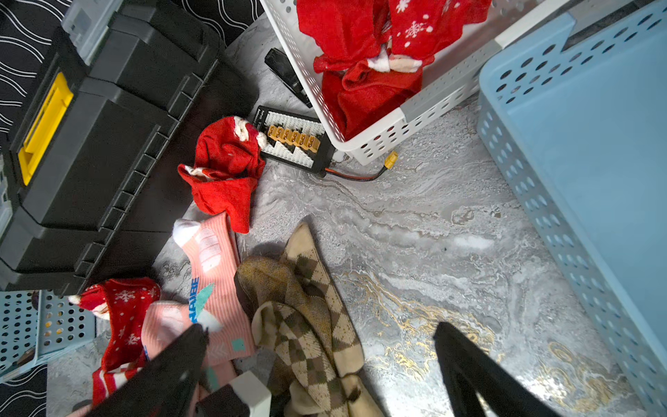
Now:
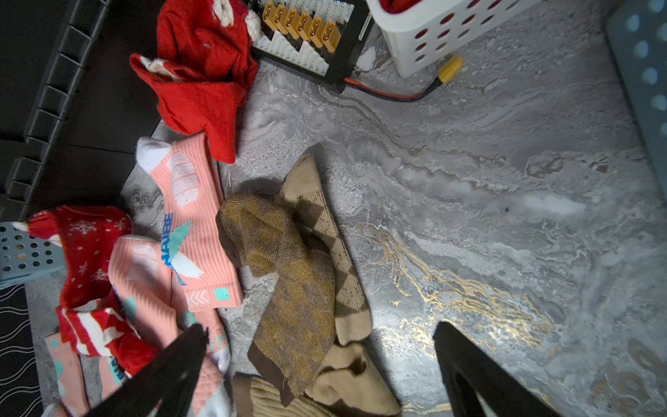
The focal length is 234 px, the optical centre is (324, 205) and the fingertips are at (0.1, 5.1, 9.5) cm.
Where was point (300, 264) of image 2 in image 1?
[301, 309]
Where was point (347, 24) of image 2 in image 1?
[323, 135]
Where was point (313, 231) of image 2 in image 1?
[310, 281]
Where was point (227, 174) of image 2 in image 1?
[242, 242]
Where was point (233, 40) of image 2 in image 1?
[248, 149]
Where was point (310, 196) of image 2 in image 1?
[306, 254]
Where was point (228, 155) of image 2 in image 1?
[244, 227]
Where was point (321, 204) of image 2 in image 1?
[315, 259]
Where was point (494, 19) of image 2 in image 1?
[411, 130]
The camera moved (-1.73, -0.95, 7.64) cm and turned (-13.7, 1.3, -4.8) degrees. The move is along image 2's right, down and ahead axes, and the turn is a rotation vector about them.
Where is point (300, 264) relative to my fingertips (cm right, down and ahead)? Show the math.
Same point in image 1: (301, 309)
Lens distortion: small, but non-square pixels can throw off triangulation
Depth by eye: about 20.5 cm
Right of the camera: about -2.1 cm
Down from the camera: about 4.9 cm
From the fingertips = (right, down, depth) - fingertips = (-2.1, 4.9, 20.5) - (0.1, 5.1, 9.5) = (-2.2, -0.2, 11.0) cm
Between the fingers? no
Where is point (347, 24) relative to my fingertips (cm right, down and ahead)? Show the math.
Same point in image 1: (323, 135)
Lens distortion: small, but non-square pixels can throw off triangulation
Depth by eye: about 20.2 cm
Right of the camera: about 2.0 cm
Down from the camera: about -14.6 cm
From the fingertips = (right, down, depth) - fingertips = (2.0, -14.6, 20.2) - (0.1, 5.1, 9.5) = (1.9, -19.7, 10.7) cm
Between the fingers? no
